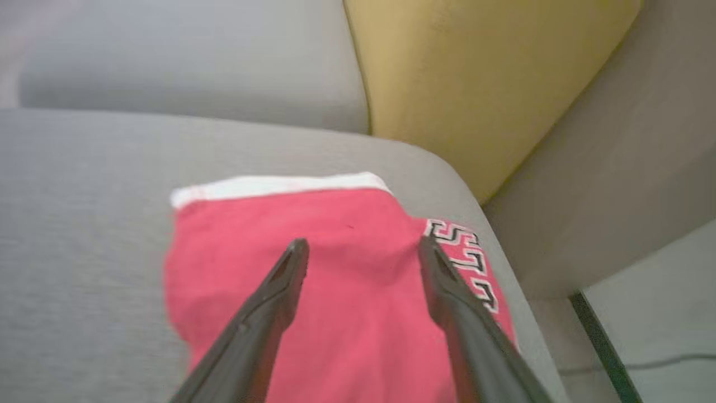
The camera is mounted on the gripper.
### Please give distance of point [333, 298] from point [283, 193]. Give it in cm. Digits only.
7.3

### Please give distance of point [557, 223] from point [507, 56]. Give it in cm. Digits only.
31.9

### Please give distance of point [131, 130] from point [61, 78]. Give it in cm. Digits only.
23.6

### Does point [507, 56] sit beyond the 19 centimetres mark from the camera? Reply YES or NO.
YES

